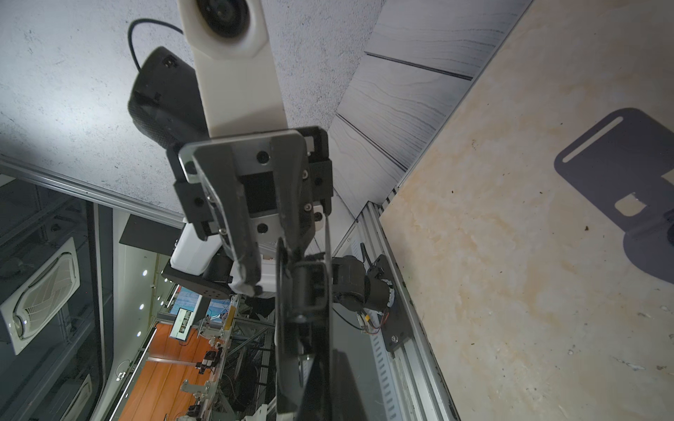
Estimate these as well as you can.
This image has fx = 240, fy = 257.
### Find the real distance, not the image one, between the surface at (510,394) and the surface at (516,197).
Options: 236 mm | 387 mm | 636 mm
236 mm

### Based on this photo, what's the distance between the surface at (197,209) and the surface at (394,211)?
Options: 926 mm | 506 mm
506 mm

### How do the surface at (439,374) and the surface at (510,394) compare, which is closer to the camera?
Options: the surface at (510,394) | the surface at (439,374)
the surface at (510,394)

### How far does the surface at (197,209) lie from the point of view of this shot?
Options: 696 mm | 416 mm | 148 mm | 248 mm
148 mm

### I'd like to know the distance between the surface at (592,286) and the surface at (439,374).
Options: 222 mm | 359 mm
222 mm

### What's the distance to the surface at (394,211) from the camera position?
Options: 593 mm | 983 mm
593 mm

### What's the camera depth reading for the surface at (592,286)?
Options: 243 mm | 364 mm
243 mm

